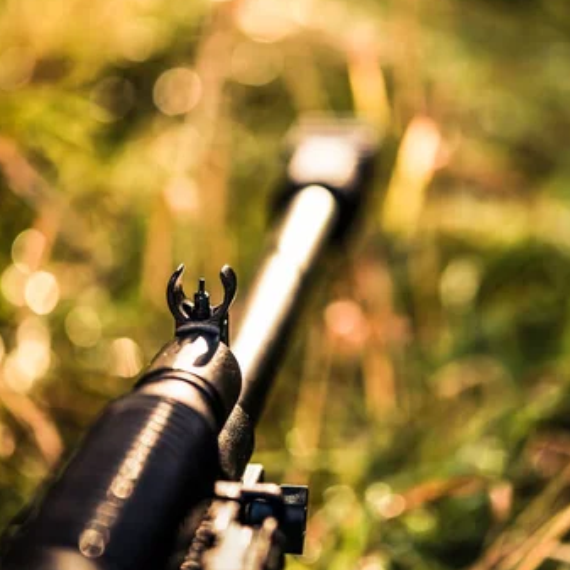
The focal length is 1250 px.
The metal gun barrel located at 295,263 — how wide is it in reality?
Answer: 1.7 cm
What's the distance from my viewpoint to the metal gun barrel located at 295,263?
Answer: 40.5 cm
